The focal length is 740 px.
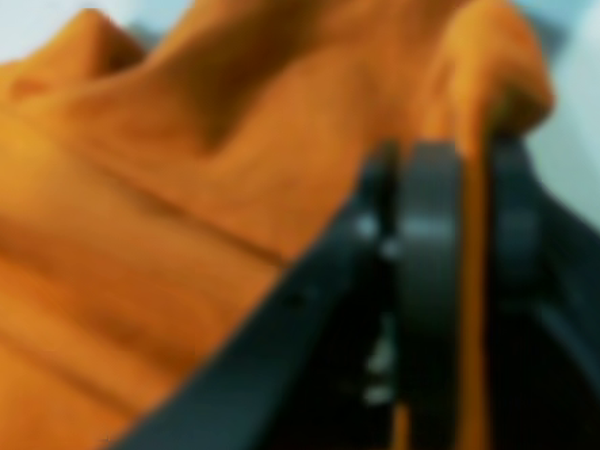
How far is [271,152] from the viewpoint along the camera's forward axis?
17.4cm

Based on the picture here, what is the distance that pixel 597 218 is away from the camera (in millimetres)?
158

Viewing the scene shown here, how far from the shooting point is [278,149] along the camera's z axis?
0.569 feet

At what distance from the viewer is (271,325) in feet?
0.272

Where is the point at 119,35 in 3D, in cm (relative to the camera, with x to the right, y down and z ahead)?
(-4.3, -4.8, 20.2)

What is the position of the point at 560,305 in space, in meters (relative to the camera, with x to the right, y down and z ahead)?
(0.030, 0.009, 0.081)

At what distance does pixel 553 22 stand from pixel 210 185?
89mm

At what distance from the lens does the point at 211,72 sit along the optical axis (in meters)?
0.177

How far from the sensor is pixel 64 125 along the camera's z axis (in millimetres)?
185

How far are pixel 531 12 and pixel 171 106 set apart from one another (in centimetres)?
8.7

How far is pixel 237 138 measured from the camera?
177mm

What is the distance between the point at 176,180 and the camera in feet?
0.587

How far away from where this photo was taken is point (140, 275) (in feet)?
0.560

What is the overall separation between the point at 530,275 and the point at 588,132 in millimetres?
89

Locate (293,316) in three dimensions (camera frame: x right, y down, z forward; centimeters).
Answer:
(0.0, 1.0, 8.4)
